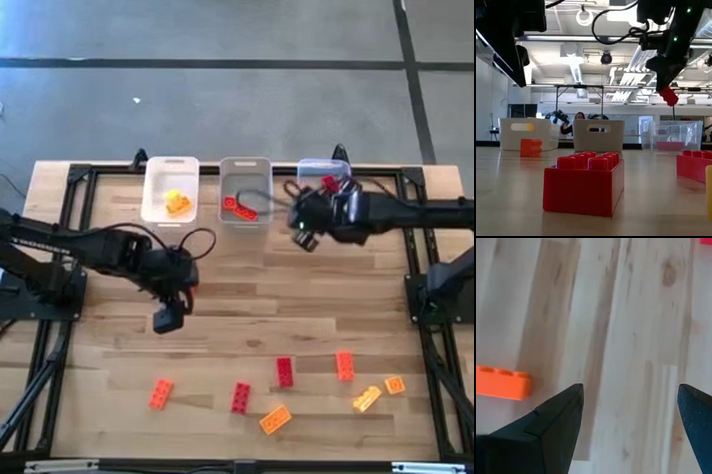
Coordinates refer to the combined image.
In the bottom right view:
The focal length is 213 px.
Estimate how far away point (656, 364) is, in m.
0.245
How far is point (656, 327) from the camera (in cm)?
24.9
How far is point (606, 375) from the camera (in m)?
0.232
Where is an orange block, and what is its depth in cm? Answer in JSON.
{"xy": [486, 380], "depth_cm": 18.0}
